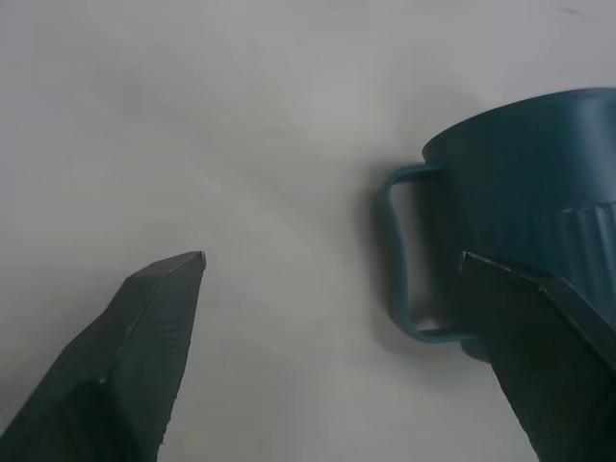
Compute the depth of the spot at column 573, row 209 in camera coordinates. No need to be exact.
12 centimetres
How far does the camera sit from the spot at column 387, row 342? No need to be exact.
14 centimetres
What's the camera's distance to the spot at column 392, row 357? No need to be exact.
14 centimetres
Along the viewing direction, how far away is the spot at column 583, row 427? No need to be exact.
6 centimetres
